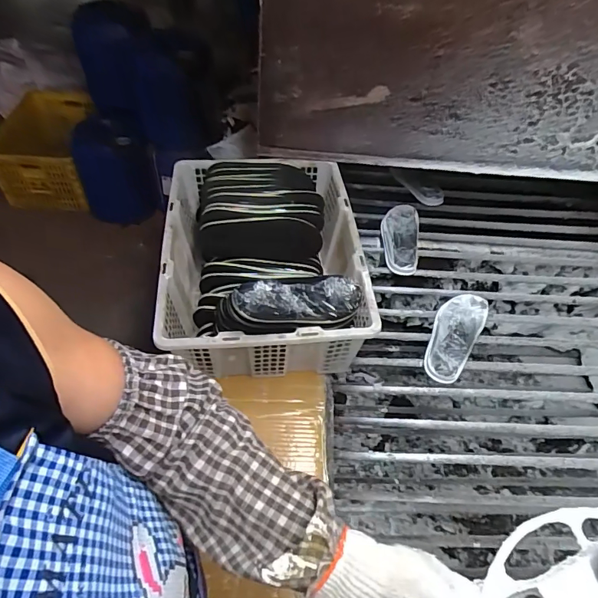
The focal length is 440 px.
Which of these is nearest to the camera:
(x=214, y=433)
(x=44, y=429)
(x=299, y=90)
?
(x=44, y=429)

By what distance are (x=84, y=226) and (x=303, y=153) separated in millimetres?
1582

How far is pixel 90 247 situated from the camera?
7.105 ft

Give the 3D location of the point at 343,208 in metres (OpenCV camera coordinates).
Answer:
(0.089, -0.180, 0.877)

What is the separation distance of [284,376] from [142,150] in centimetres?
149.3

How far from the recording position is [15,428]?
0.245 meters

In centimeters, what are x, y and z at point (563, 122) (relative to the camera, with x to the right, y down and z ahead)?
(56.0, -37.4, 93.6)

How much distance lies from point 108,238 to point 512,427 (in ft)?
6.384

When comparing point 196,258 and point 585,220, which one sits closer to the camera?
point 196,258

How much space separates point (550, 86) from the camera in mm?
884

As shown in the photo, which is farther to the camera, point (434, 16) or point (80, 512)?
point (434, 16)

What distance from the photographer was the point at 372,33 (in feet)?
2.670

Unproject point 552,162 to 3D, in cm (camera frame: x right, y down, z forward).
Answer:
(57.4, -30.8, 100.3)

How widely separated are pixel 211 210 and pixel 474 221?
765 millimetres

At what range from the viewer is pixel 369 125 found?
94.7 cm

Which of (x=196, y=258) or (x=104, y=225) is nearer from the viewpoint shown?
(x=196, y=258)

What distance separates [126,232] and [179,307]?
1515 millimetres

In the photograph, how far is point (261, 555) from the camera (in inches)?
15.21

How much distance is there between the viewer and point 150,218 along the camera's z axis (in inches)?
81.86

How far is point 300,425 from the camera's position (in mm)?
751

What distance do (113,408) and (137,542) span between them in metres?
0.111

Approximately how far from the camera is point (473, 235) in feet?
3.954

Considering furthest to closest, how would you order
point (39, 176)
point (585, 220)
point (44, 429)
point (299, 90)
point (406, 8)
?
point (39, 176)
point (585, 220)
point (299, 90)
point (406, 8)
point (44, 429)
